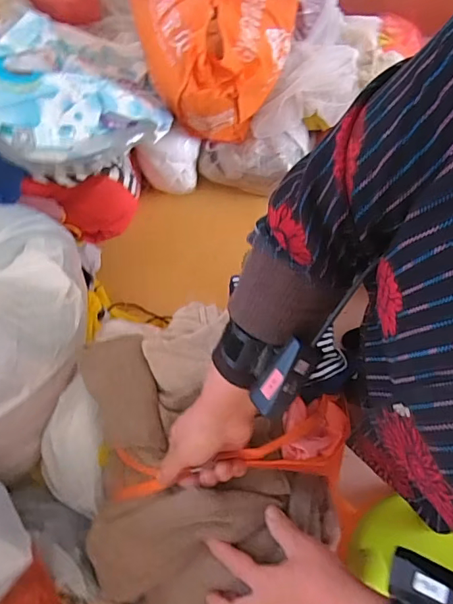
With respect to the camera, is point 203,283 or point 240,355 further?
point 203,283

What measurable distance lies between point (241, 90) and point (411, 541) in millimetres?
856

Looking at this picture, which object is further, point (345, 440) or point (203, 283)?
point (203, 283)

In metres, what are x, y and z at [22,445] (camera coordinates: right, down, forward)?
(-0.255, 0.179, 0.631)

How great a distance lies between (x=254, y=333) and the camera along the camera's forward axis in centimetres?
40.0

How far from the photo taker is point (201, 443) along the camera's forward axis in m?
0.45

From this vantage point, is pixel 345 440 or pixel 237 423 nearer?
pixel 237 423

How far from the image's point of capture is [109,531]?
0.51 meters

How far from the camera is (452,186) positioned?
21.6 cm

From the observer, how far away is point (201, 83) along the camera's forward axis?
65.5cm

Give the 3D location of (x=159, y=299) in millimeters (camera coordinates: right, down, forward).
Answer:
(-123, -9, 886)

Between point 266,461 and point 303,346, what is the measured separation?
19.2cm

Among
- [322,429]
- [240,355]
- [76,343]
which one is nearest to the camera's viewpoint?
[240,355]

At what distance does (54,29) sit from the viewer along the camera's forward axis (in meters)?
0.70

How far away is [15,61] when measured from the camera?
64.8cm

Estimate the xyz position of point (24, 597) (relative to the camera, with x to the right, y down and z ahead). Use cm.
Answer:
(-18.2, 27.0, 46.8)

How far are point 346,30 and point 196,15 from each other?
1.171ft

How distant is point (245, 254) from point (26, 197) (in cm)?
38.0

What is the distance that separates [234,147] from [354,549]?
0.83 metres

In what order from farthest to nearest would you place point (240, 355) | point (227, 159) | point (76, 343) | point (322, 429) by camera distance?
point (227, 159), point (76, 343), point (322, 429), point (240, 355)

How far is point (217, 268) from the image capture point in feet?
2.91

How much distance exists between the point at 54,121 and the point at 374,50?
0.59 meters

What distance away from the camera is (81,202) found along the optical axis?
0.82m
